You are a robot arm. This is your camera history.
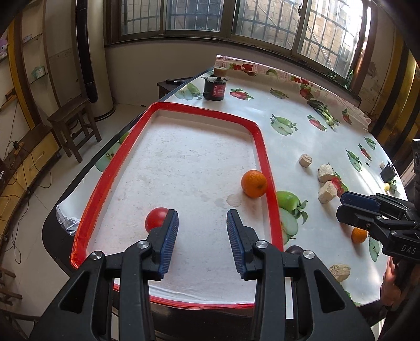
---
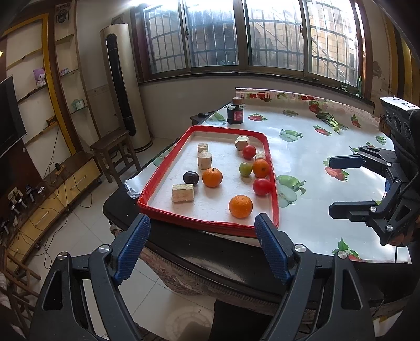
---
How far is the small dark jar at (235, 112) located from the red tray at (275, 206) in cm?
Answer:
39.8 centimeters
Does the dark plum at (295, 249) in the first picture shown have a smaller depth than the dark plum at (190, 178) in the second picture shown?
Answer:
yes
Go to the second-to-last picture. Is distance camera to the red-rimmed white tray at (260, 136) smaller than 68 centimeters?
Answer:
yes
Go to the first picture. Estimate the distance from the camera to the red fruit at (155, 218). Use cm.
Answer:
13.8 centimeters
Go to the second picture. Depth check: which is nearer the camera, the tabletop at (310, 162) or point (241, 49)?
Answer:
the tabletop at (310, 162)
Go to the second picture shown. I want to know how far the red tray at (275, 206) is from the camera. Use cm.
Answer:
21.8 centimeters
